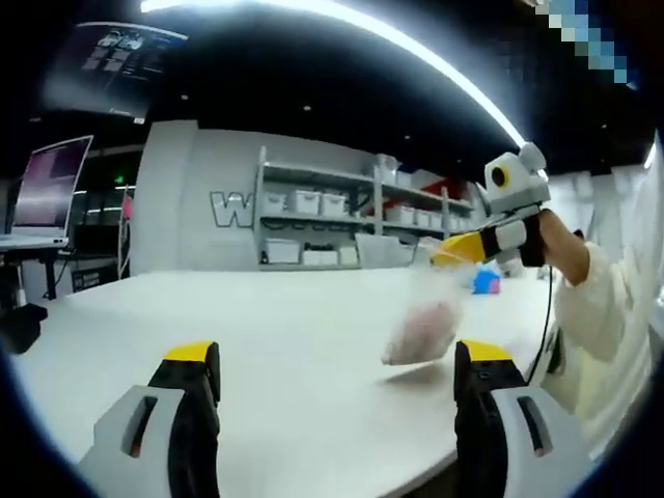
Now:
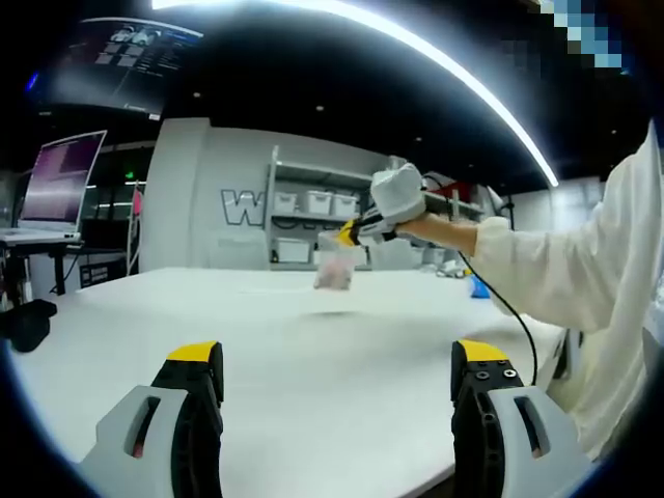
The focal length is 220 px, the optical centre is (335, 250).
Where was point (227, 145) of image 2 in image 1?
[215, 147]
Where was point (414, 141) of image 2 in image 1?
[402, 139]
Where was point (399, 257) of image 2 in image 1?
[389, 255]
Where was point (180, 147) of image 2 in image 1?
[168, 150]
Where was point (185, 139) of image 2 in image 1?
[173, 142]
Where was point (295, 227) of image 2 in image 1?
[284, 228]
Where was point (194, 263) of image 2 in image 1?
[185, 266]
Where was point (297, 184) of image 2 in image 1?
[285, 184]
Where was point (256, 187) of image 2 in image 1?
[245, 188]
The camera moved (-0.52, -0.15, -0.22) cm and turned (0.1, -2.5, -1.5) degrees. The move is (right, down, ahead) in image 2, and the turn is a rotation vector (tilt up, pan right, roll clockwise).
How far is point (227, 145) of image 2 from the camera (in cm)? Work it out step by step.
Match in image 1: (215, 147)
Lens distortion: too large to triangulate
Estimated depth ≈ 252.4 cm
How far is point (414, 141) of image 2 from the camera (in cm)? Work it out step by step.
Match in image 1: (402, 139)
Lens distortion: too large to triangulate
Estimated depth ≈ 316.6 cm
